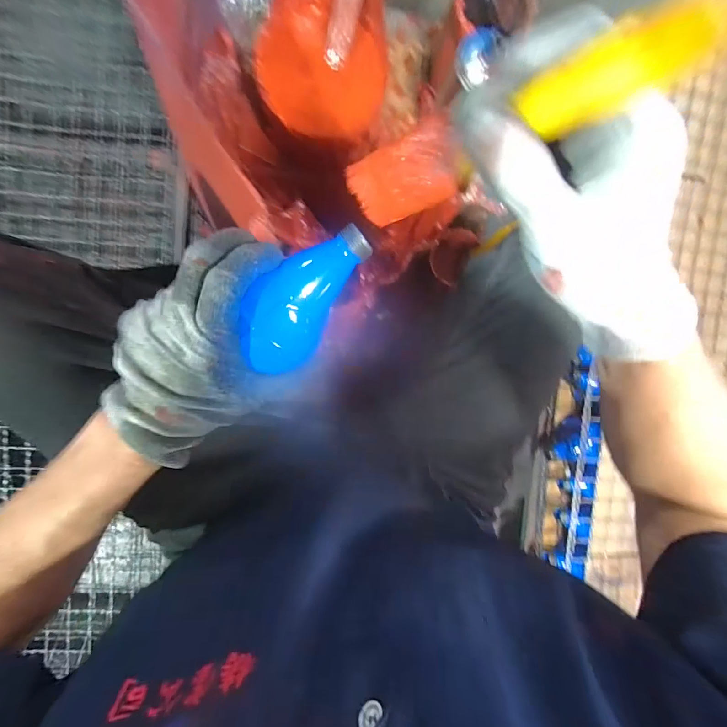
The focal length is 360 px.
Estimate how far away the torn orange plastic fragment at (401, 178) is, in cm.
18.4
